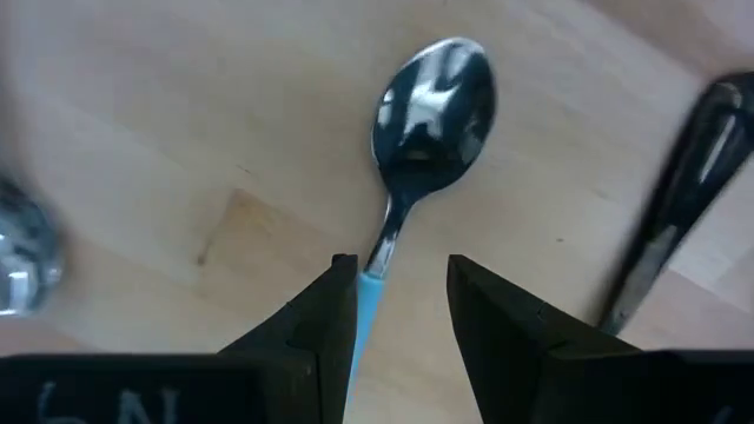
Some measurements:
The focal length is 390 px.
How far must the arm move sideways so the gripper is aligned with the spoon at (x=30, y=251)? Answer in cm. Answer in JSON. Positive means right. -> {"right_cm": -12.2}
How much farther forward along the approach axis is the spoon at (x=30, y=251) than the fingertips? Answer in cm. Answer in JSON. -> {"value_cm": 1.5}
